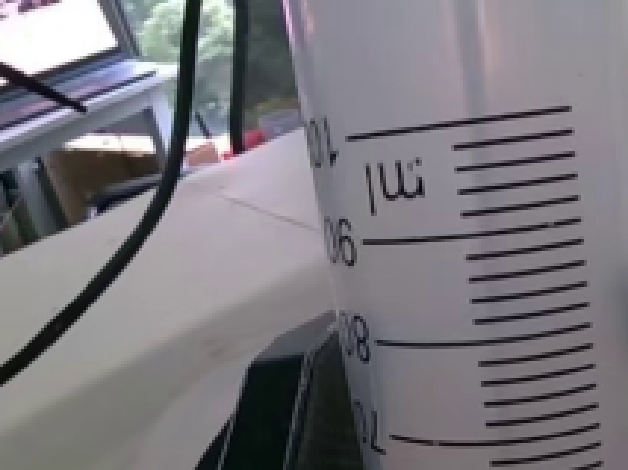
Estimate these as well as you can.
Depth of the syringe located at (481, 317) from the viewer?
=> About 2.9 in.
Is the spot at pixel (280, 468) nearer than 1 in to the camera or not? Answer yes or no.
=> No.
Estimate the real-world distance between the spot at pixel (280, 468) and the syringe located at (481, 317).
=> About 0.9 in.
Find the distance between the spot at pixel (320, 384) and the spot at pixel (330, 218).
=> About 0.6 in.
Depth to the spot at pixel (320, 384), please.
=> About 3.1 in.
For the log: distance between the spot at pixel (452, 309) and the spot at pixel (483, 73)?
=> About 0.8 in.
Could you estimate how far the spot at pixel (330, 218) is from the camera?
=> About 3.2 in.
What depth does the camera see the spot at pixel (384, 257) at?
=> About 3.0 in.
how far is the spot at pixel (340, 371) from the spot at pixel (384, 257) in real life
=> About 0.6 in.
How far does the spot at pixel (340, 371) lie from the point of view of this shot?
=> About 3.4 in.
